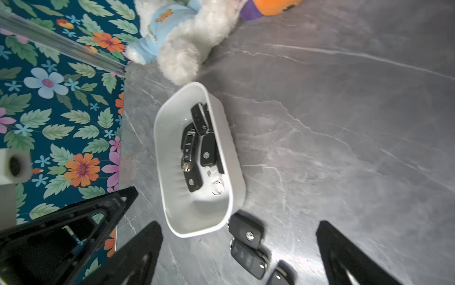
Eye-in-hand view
Is the gripper to the right of the black car key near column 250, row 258? Return a boolean.
Answer: false
Is the claw hovering to the left of the black badged fob near column 207, row 157? Return a boolean.
Answer: false
keeping the gripper still, which horizontal direction in the frame should the black three-button fob near column 280, row 275 go to line up with it?
Answer: left
The black car key remains still. In the picture, must the black badged fob near column 207, row 157 travel down or up to get to it?
Answer: down
